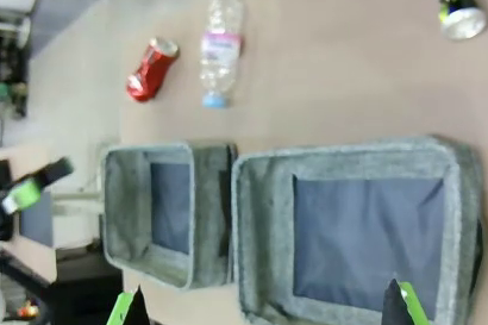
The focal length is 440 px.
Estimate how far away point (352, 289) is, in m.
0.504
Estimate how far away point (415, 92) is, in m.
0.441
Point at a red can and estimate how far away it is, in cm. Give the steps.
Pixel: (150, 69)
Endpoints: (134, 99), (169, 40)
Size in pixels = sqrt((169 - 134)^2 + (99 - 40)^2) = 69 px
Physical size ≈ 12.9 cm
Depth = focal length * physical size / size in pixels = 440 * 12.9 / 69 = 82.3 cm
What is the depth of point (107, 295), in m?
1.923
